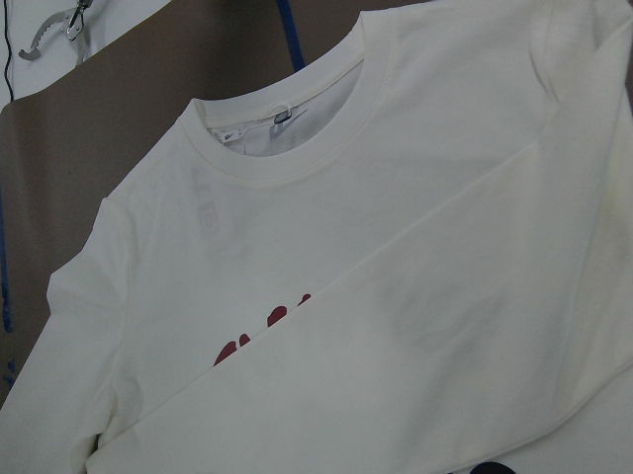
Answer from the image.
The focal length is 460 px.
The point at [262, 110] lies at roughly 38.4 cm from the camera.
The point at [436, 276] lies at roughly 30.5 cm from the camera.
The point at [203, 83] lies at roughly 41.8 cm from the camera.
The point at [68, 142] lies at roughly 48.8 cm from the camera.
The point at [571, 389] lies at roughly 26.0 cm from the camera.
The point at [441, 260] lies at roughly 30.6 cm from the camera.
